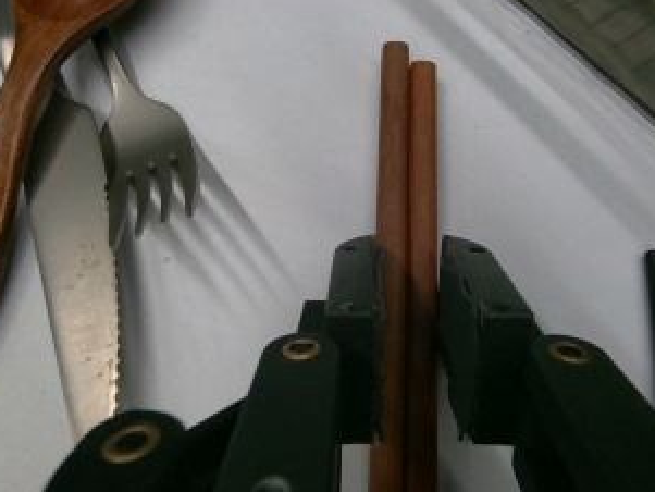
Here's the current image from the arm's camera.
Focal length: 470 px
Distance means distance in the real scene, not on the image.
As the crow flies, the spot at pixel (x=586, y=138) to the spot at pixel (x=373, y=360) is 9.7 centimetres.
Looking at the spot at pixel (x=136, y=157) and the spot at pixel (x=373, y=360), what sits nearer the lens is the spot at pixel (x=373, y=360).
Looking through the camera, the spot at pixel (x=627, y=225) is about 11.5 centimetres away.
